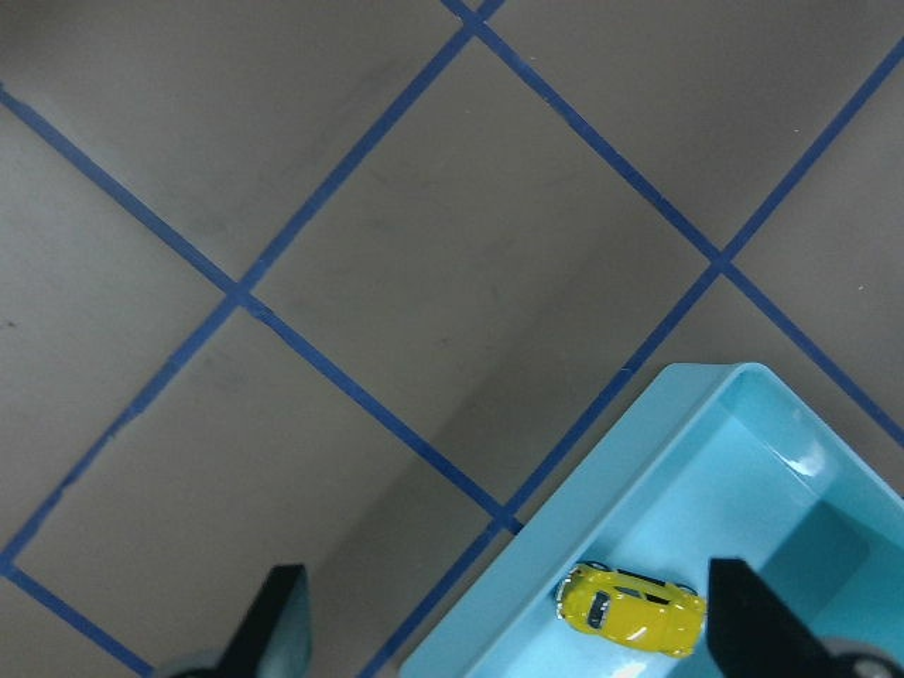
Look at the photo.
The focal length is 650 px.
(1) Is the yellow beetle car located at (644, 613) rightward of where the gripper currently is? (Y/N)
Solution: Y
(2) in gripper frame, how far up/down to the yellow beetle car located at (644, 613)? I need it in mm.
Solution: down: 150
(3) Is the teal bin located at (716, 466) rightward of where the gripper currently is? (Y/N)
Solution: Y
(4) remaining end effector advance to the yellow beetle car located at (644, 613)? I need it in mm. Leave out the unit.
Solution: 262
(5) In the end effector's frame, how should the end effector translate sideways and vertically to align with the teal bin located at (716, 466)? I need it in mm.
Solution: right: 177, down: 64
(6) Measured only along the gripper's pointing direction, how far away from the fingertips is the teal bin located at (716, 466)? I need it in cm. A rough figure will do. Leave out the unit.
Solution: 31
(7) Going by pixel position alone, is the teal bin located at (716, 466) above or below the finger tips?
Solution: above
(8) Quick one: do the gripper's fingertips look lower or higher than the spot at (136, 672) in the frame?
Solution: higher
